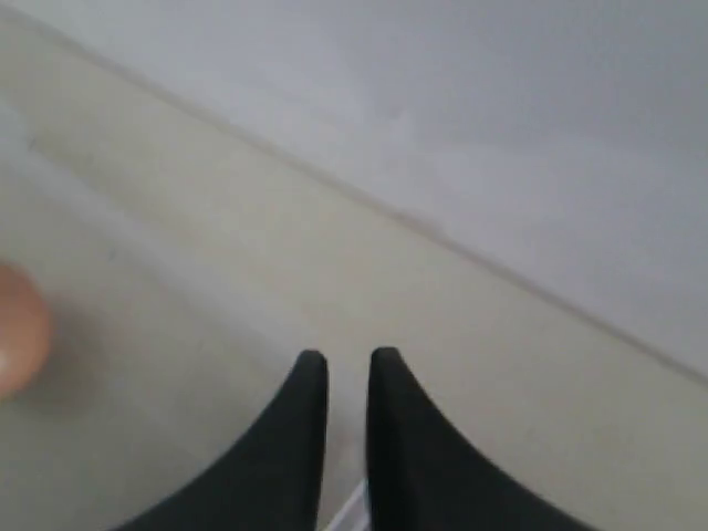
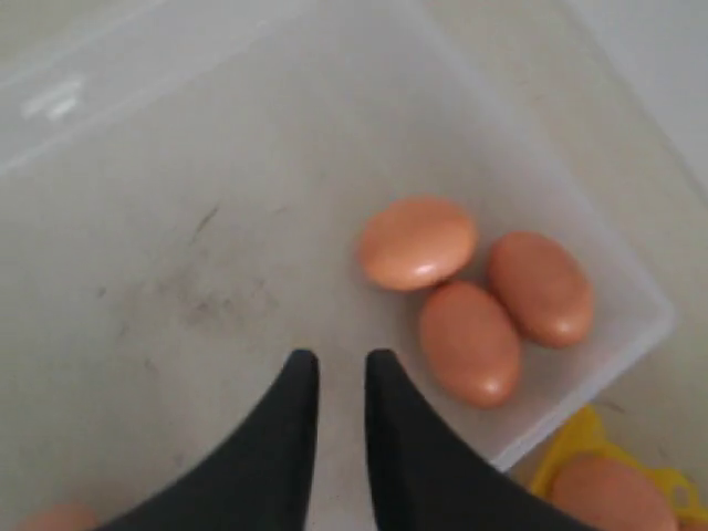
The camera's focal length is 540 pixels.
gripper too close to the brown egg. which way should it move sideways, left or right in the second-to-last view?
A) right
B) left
A
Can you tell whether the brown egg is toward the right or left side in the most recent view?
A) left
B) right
B
